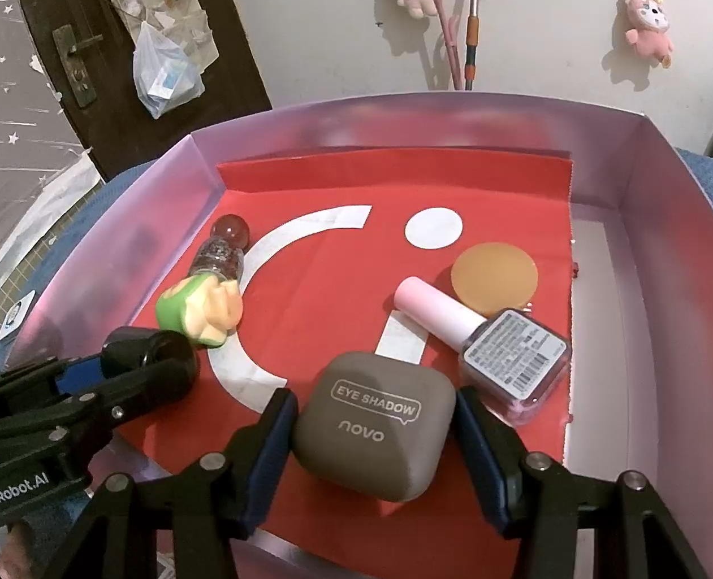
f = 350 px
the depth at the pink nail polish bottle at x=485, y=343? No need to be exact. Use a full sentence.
Seen from the camera, the pink nail polish bottle at x=485, y=343 lies at a depth of 11 cm.

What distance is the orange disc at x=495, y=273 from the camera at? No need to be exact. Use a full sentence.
The z-distance from the camera to the orange disc at x=495, y=273 is 14 cm.

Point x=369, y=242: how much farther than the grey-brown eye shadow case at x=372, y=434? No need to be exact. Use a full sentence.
Point x=369, y=242 sits deeper in the scene than the grey-brown eye shadow case at x=372, y=434, by 10 cm.

